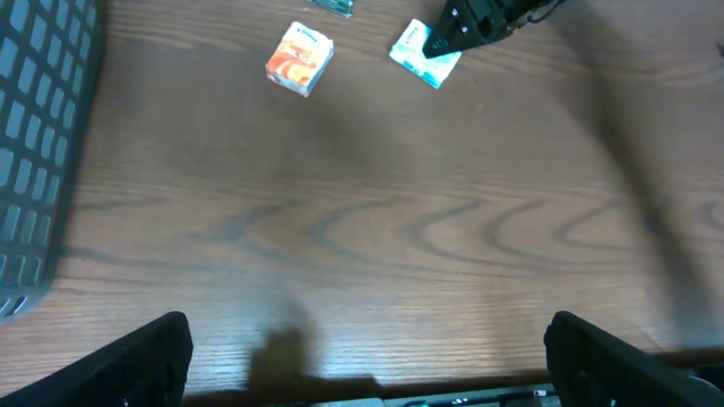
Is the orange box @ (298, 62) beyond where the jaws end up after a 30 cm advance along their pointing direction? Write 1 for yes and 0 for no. 1
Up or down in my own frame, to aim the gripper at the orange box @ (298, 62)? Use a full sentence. In the end effector's frame, the vertical direction toward the orange box @ (298, 62) is up.
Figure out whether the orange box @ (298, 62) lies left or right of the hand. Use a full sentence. The orange box @ (298, 62) is positioned to the gripper's left.
